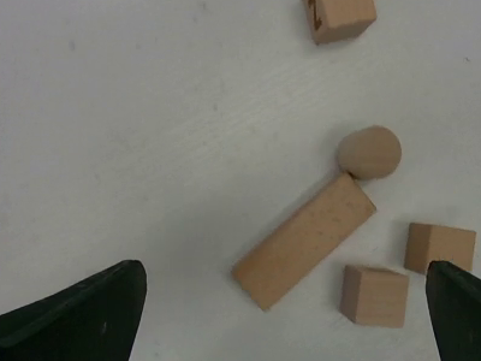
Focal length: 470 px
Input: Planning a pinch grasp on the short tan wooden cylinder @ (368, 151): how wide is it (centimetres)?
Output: About 3.9 cm across.
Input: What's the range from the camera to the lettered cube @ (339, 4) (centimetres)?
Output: The depth is 26.2 cm.
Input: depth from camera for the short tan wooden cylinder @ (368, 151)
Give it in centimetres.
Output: Looks like 26.6 cm.
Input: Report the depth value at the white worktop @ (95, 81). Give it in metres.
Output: Around 0.264 m.
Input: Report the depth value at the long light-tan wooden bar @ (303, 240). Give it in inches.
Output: 10.8 in from the camera.
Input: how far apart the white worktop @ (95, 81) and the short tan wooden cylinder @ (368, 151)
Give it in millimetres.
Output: 160 mm
